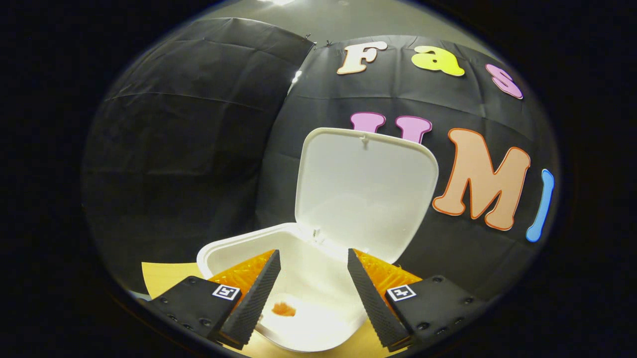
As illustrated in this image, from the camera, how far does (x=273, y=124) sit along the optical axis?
0.804 m

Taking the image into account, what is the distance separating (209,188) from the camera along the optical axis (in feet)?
2.431

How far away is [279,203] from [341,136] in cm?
60.6

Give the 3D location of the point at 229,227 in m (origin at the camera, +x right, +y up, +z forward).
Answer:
(-0.499, -0.217, 0.849)

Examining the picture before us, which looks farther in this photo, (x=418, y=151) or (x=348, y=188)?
(x=348, y=188)

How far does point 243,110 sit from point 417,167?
827mm

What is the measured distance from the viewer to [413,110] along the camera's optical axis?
0.444 metres

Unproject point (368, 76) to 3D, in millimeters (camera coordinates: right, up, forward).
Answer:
(235, 595, 511)

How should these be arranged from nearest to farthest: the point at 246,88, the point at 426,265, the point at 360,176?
the point at 360,176 → the point at 426,265 → the point at 246,88

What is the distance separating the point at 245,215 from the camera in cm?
90.6

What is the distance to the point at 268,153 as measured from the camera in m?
0.822

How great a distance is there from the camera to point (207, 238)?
31.69 inches

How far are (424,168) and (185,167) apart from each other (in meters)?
0.974

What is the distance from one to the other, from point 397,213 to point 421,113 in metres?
0.504

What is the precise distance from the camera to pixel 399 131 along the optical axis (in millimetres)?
497

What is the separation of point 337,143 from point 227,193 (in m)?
0.764

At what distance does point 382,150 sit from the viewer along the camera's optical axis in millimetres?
207

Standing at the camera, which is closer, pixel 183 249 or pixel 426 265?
pixel 426 265

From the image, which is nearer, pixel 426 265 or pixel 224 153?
pixel 426 265

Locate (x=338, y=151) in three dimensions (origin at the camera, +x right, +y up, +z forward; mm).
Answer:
(38, 79, 254)

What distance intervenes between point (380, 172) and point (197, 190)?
2.872ft

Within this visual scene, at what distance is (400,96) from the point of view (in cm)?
46.4

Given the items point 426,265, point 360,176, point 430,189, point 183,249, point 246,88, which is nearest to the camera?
point 430,189
